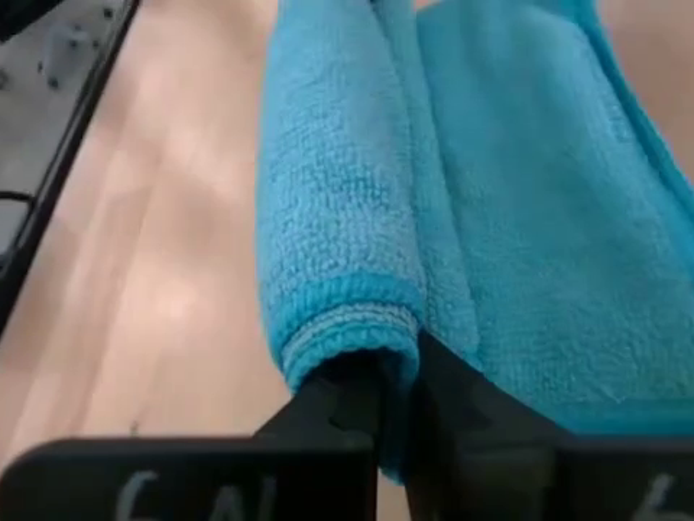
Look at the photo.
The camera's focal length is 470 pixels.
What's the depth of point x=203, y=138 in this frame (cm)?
22.5 cm
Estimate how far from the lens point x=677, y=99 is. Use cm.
12.2 cm
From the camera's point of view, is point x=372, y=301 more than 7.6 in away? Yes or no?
no
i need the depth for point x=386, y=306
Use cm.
8.4 cm
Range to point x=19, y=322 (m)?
0.232 m
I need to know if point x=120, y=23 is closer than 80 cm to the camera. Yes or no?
yes
